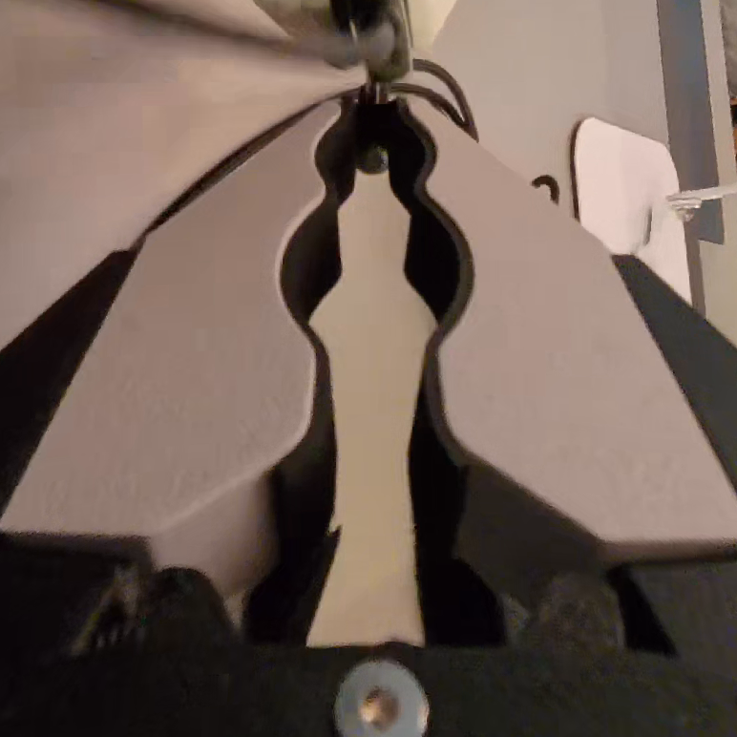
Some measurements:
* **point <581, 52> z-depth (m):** 0.416
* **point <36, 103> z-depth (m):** 0.174
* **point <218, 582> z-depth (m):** 0.076
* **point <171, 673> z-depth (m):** 0.058
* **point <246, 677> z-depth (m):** 0.058
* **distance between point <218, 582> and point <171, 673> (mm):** 18
